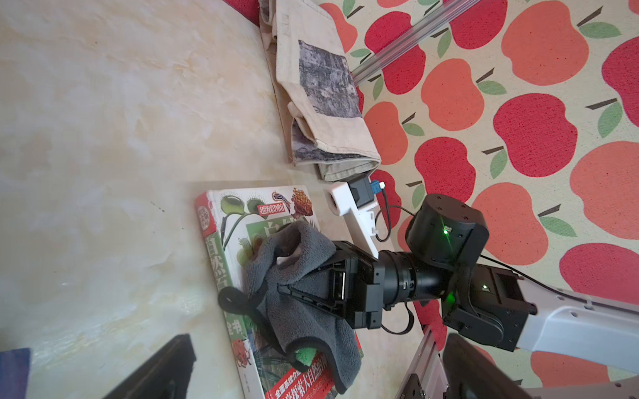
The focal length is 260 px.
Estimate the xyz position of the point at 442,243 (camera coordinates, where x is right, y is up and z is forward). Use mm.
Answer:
(129, -43, 274)

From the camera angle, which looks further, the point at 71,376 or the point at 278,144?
the point at 278,144

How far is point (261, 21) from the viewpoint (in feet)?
1.691

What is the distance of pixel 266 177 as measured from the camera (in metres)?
0.385

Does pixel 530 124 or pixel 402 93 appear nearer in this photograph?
pixel 530 124

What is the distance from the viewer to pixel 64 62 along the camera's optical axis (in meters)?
0.223

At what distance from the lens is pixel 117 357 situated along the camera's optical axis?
0.186 metres

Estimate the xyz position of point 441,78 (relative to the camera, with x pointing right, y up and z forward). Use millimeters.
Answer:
(336, 312, 714)

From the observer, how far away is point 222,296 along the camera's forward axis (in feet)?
0.797

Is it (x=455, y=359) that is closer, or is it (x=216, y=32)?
(x=455, y=359)

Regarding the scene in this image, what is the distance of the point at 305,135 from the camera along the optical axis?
41.1cm

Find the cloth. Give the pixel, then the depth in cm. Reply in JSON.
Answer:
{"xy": [298, 322], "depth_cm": 24.0}

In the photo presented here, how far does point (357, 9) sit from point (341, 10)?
4.3cm

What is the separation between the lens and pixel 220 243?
0.836 ft

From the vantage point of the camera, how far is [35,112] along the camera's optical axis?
0.642 ft

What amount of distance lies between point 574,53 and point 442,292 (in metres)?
0.636

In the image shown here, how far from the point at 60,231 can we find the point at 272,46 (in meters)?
0.457

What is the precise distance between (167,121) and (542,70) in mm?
774

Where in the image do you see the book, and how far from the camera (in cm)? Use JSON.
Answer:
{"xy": [296, 396], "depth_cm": 26.3}
